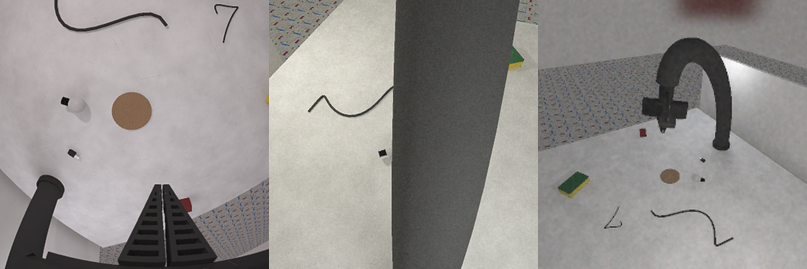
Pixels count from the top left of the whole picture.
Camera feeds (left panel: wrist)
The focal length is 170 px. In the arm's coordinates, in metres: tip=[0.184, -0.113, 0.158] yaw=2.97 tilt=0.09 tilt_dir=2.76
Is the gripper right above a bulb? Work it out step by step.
Bulb: pixel (74, 104)
Spot straight below the gripper: (145, 95)
Error right in the image ≈ -0.140 m
Error up in the image ≈ -0.004 m
Image right, in the arm's axes = (cos(yaw), sin(yaw)) = (cos(2.97), sin(2.97)) = (-0.985, 0.171)
Image up, in the arm's axes = (-sin(yaw), cos(yaw)) = (-0.171, -0.985)
Move = error right × image right + error up × image up = -0.140 × (-0.985, 0.171) + (-0.004) × (-0.171, -0.985) = (0.139, -0.020) m
Target = tip + move = (0.184, -0.113) + (0.139, -0.020) = (0.323, -0.133) m
Distance to move = √(0.139² + (-0.020)²) = 0.140 m
Lined up (within 0.02 m)? 0.140 ≥ 0.02, so no
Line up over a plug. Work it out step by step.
Plug: pixel (73, 154)
Spot straight below the gripper: (145, 95)
Error right in the image ≈ -0.174 m
Error up in the image ≈ -0.136 m
Image right, in the arm's axes = (cos(yaw), sin(yaw)) = (cos(2.97), sin(2.97)) = (-0.985, 0.171)
Image up, in the arm's axes = (-sin(yaw), cos(yaw)) = (-0.171, -0.985)
Move = error right × image right + error up × image up = -0.174 × (-0.985, 0.171) + (-0.136) × (-0.171, -0.985) = (0.195, 0.104) m
Target = tip + move = (0.184, -0.113) + (0.195, 0.104) = (0.379, -0.009) m
Distance to move = √(0.195² + 0.104²) = 0.221 m
Lined up to begin with (within 0.02 m)? 0.221 ≥ 0.02, so no
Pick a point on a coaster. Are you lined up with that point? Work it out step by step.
Coaster: pixel (132, 110)
Spot straight below the gripper: (145, 95)
Error right in the image ≈ -0.027 m
Error up in the image ≈ -0.031 m
Image right, in the arm's axes = (cos(yaw), sin(yaw)) = (cos(2.97), sin(2.97)) = (-0.985, 0.171)
Image up, in the arm's axes = (-sin(yaw), cos(yaw)) = (-0.171, -0.985)
Move = error right × image right + error up × image up = -0.027 × (-0.985, 0.171) + (-0.031) × (-0.171, -0.985) = (0.032, 0.026) m
Target = tip + move = (0.184, -0.113) + (0.032, 0.026) = (0.216, -0.087) m
Distance to move = √(0.032² + 0.026²) = 0.041 m
Lined up (within 0.02 m)? 0.041 ≥ 0.02, so no
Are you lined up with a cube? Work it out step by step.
Cube: pixel (186, 204)
Spot straight below the gripper: (145, 95)
Error right in the image ≈ 0.129 m
Error up in the image ≈ -0.322 m
Image right, in the arm's axes = (cos(yaw), sin(yaw)) = (cos(2.97), sin(2.97)) = (-0.985, 0.171)
Image up, in the arm's axes = (-sin(yaw), cos(yaw)) = (-0.171, -0.985)
Move = error right × image right + error up × image up = 0.129 × (-0.985, 0.171) + (-0.322) × (-0.171, -0.985) = (-0.072, 0.339) m
Target = tip + move = (0.184, -0.113) + (-0.072, 0.339) = (0.112, 0.226) m
Distance to move = √((-0.072)² + 0.339²) = 0.347 m
Lined up (within 0.02 m)? 0.347 ≥ 0.02, so no
